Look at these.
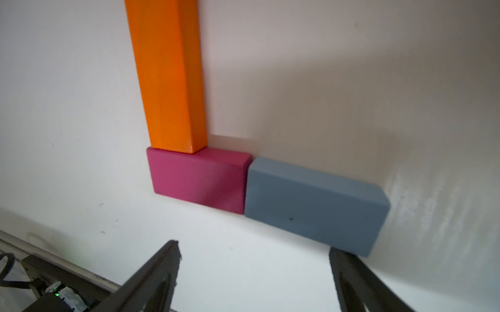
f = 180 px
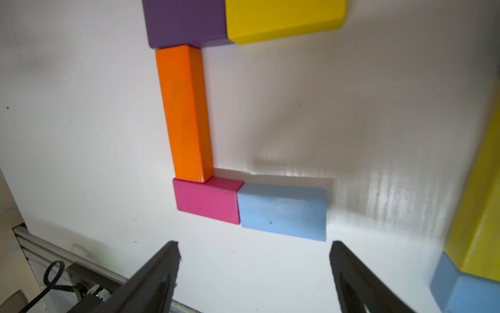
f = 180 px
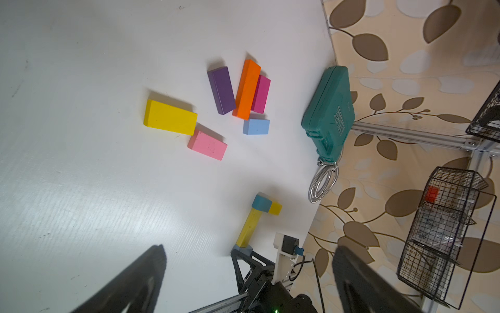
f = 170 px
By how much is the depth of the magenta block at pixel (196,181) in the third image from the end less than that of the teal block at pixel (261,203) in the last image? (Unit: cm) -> 31.6 cm
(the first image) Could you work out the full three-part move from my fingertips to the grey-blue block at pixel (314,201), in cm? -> 2.8 cm right, 3.4 cm up and 0.0 cm back
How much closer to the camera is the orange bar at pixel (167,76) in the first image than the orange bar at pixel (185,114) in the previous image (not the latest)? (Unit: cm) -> 4.0 cm
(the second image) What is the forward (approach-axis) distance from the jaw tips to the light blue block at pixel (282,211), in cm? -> about 2.8 cm
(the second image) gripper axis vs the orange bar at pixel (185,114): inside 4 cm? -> nope
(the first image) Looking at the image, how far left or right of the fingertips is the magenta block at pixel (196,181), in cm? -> 3.1 cm left
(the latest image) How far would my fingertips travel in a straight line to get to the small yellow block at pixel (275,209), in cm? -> about 38.9 cm
